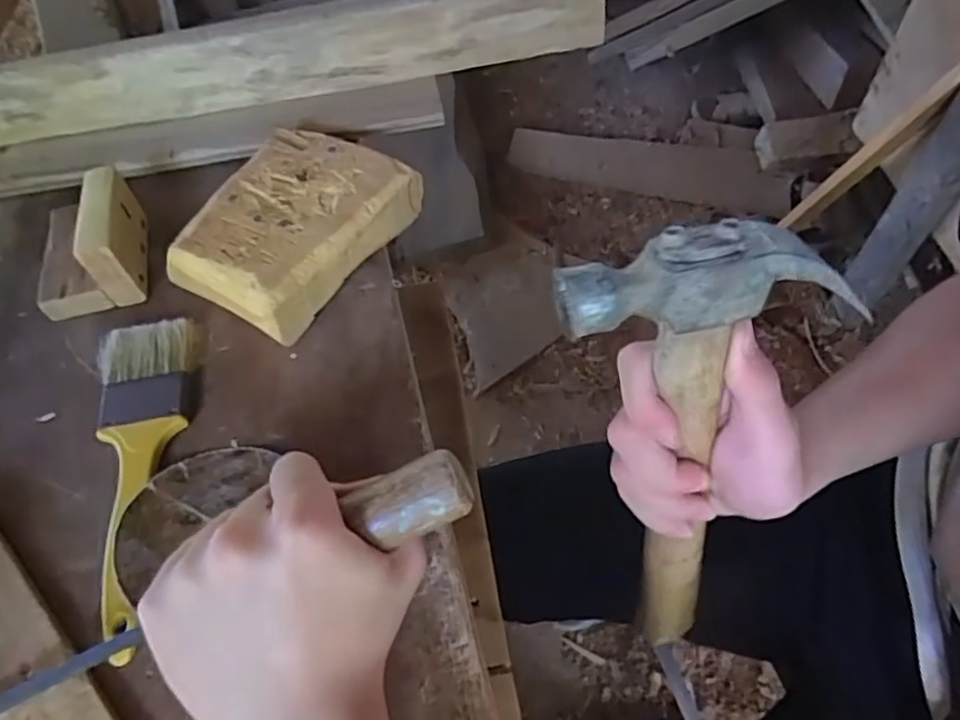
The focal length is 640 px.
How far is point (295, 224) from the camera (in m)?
0.374
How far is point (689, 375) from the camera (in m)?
0.303
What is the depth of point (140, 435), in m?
0.319
